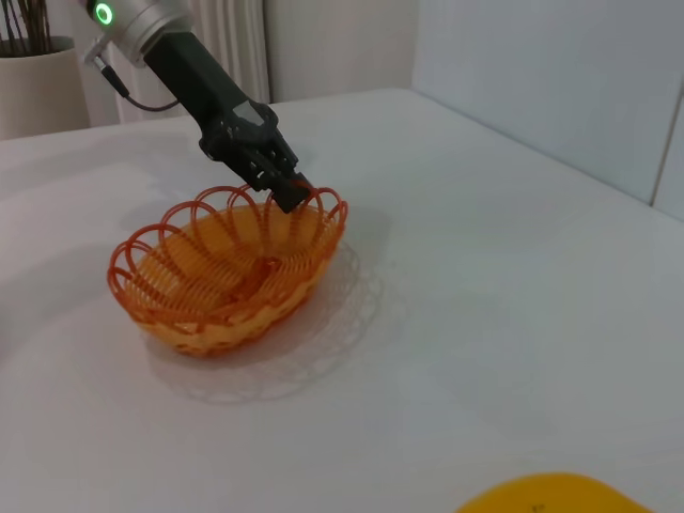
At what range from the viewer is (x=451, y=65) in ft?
2.499

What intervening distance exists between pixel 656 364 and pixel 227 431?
23.5 centimetres

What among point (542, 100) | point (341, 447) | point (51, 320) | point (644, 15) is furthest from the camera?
point (542, 100)

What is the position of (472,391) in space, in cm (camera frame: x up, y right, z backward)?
(-7.1, 6.5, -34.2)

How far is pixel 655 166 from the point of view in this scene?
0.528 metres

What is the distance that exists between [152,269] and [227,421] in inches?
5.29

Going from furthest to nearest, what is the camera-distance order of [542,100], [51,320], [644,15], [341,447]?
[542,100], [644,15], [51,320], [341,447]

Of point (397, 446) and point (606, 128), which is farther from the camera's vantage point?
point (606, 128)

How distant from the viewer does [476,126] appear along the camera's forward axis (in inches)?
28.22

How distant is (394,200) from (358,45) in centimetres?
70.9

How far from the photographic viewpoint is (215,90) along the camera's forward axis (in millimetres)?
414

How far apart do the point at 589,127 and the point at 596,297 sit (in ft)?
0.739

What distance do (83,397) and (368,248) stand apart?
0.220 metres

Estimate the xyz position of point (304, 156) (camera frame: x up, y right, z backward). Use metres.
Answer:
(0.101, -0.045, -0.643)

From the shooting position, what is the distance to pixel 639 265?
45.3cm

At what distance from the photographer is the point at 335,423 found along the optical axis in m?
0.322

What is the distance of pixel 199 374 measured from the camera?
0.356 metres

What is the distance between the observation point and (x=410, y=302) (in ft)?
1.361

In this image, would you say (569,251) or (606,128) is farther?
(606,128)

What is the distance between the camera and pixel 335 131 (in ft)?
2.318

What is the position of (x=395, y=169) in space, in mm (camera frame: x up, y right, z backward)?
(83, 44, -609)

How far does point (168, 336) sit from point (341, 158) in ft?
1.073

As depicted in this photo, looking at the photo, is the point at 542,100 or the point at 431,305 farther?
the point at 542,100
